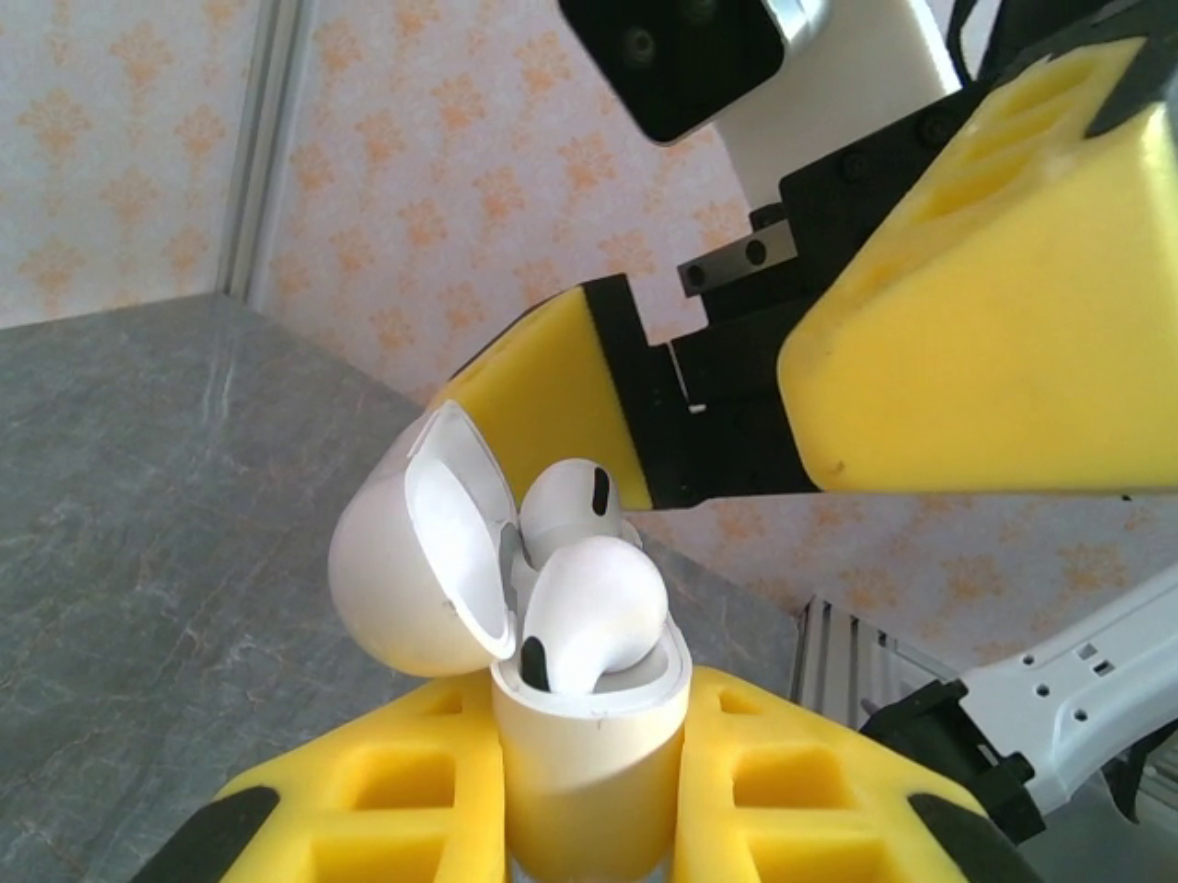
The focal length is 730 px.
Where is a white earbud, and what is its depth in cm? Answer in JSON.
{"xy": [595, 617], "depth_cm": 7.4}
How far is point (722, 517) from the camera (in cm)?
73.4
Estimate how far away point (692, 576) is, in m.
0.673
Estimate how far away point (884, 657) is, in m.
0.679
